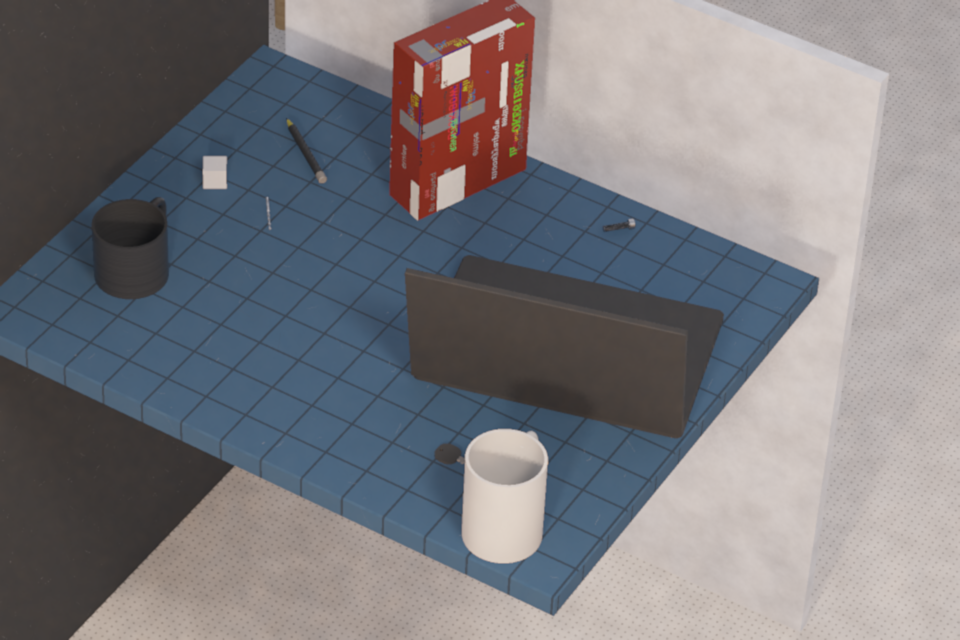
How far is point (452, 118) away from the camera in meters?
4.056

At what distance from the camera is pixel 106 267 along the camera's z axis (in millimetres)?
3985

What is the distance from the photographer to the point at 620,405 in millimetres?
3851

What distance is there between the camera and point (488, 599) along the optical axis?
15.120ft

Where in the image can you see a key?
[448, 454]

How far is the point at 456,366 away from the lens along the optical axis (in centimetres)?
388.2

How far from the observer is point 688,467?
451.6 centimetres

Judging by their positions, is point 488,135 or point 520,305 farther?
point 488,135

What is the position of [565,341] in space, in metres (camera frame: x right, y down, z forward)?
(0.092, 0.023, 3.783)

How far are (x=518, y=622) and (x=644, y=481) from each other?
2.619ft

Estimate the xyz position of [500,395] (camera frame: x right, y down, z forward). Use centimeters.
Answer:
(2.3, 8.4, 390.4)

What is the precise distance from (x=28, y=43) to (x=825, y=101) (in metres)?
0.909

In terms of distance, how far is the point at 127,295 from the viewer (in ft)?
13.135

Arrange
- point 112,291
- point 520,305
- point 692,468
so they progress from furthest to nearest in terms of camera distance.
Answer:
point 692,468
point 112,291
point 520,305

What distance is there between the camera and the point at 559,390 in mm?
3862

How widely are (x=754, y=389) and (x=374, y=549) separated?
1.998 ft

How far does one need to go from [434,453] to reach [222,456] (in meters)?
0.234

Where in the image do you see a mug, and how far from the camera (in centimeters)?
(504,495), 365.7 centimeters

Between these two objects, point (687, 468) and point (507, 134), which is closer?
point (507, 134)
